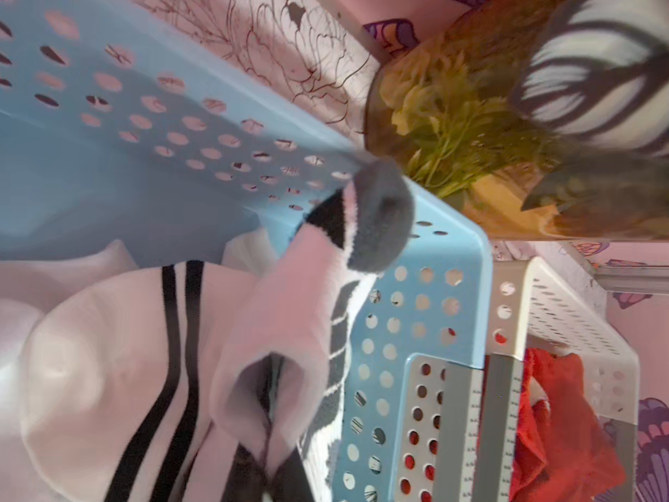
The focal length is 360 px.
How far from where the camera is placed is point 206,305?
0.13 meters

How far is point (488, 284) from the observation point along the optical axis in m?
0.20

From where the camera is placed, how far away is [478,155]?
0.24 metres

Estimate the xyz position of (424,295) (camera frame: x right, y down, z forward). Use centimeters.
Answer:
(4.8, 2.3, 21.6)

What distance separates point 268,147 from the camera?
0.440 feet

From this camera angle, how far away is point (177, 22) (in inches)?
6.78

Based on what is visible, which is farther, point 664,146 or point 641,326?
point 641,326

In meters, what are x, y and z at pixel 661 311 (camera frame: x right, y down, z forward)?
(0.502, 0.088, 0.677)

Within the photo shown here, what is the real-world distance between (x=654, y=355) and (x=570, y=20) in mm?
716

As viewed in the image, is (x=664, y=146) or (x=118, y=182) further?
(x=118, y=182)

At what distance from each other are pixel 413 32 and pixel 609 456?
345 mm

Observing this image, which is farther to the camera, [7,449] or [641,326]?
[641,326]

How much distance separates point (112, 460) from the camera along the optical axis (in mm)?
100

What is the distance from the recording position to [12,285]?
111 mm

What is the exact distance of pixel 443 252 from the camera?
212mm

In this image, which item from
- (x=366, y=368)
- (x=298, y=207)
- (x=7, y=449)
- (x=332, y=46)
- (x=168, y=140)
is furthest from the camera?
(x=332, y=46)

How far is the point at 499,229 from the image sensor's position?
10.27 inches

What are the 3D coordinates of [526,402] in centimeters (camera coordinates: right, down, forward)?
(13.6, 10.4, 29.7)

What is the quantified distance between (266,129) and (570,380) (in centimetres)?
37.4

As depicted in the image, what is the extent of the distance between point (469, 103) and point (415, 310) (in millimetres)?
118

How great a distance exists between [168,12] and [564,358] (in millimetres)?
456

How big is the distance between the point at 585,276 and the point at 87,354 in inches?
26.64

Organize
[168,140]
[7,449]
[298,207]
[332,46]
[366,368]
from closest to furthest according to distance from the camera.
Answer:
[7,449] → [168,140] → [298,207] → [366,368] → [332,46]
